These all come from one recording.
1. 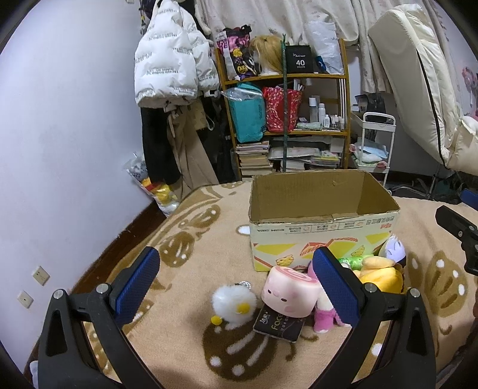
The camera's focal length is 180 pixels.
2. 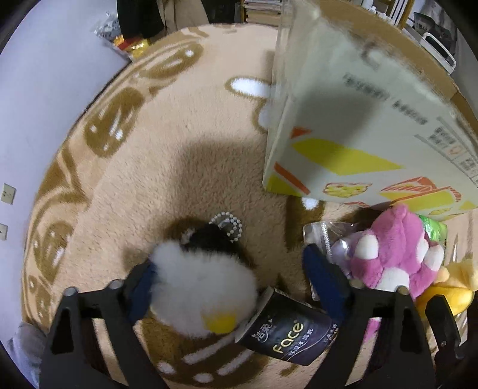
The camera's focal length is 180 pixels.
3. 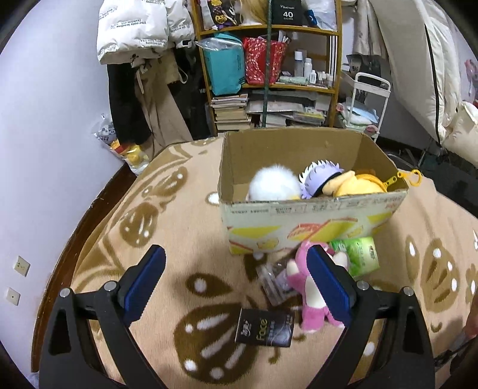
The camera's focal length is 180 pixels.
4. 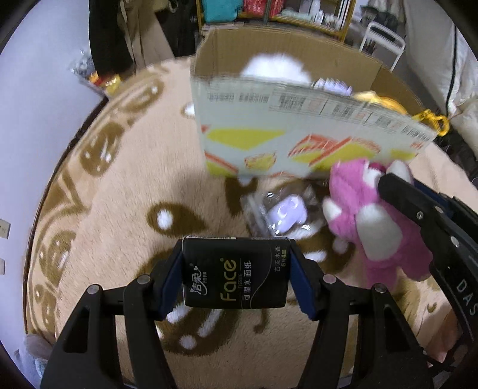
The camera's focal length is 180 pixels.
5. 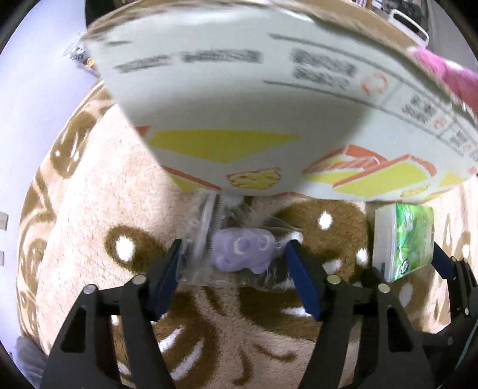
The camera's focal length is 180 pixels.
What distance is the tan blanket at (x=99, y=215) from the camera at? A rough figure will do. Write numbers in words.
Thirteen centimetres.
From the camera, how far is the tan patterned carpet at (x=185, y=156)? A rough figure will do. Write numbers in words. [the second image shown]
Fourteen centimetres.
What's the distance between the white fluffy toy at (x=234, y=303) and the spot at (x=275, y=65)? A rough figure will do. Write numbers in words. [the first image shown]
One hundred five centimetres.
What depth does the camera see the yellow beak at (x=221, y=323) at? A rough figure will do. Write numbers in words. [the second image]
Seven centimetres.
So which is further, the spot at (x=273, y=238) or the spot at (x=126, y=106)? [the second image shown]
The spot at (x=126, y=106).
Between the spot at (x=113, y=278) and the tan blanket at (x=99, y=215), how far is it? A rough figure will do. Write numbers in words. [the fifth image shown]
Six centimetres.
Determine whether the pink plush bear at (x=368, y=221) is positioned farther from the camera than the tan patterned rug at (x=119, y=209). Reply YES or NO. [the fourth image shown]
NO.
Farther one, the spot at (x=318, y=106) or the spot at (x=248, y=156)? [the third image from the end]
The spot at (x=318, y=106).
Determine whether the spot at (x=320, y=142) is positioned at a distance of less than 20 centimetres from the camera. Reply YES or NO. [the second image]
YES.
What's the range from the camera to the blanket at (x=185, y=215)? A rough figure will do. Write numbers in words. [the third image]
Thirty-one centimetres.
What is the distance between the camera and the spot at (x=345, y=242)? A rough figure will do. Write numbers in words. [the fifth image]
Thirteen centimetres.
